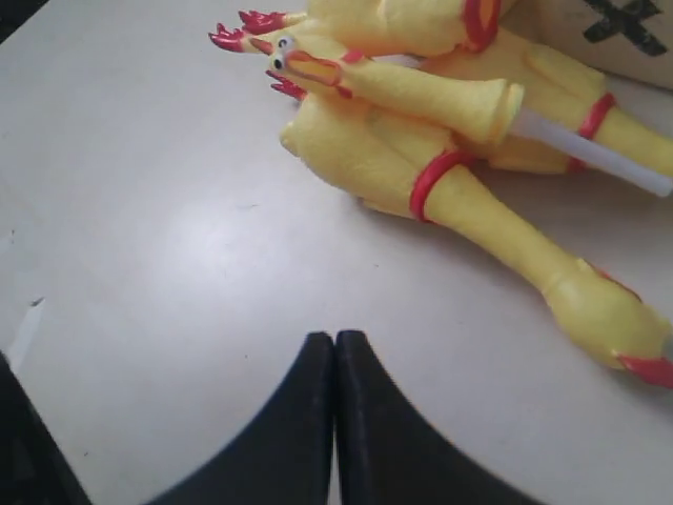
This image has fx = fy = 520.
Tell me the along-axis distance from the gripper's tips to the red feet at (258, 23). ~0.356 m
What's the image-vertical offset of the red feet at (258, 23) from the gripper's line in the wrist camera? 0.082 m up
Checking alignment with the red feet at (258, 23): does the arm go left or right? left
